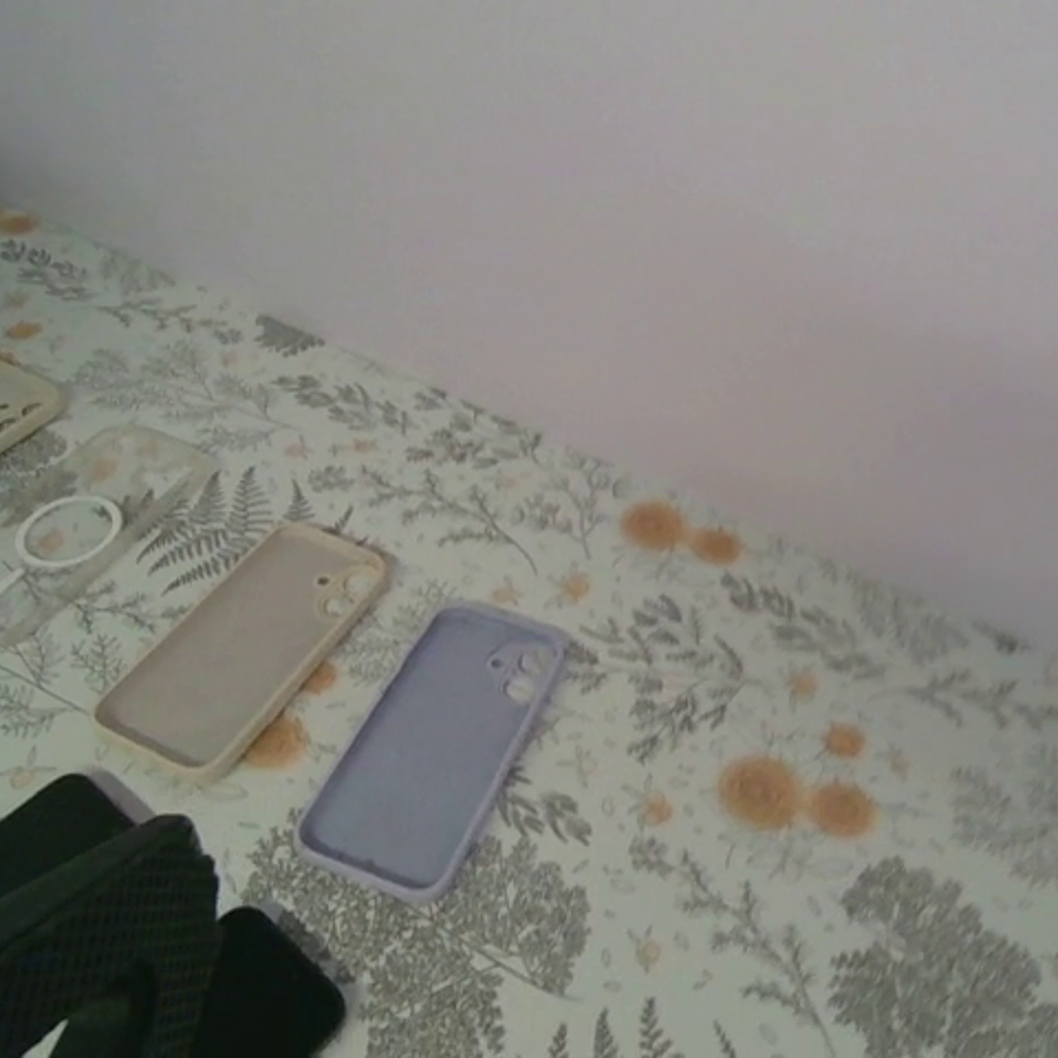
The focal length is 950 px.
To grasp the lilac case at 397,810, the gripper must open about 8 cm.
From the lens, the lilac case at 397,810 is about 44 cm away.
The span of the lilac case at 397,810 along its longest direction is 15 cm.
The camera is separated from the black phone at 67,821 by 41 cm.
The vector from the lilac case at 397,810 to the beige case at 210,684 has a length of 12 cm.
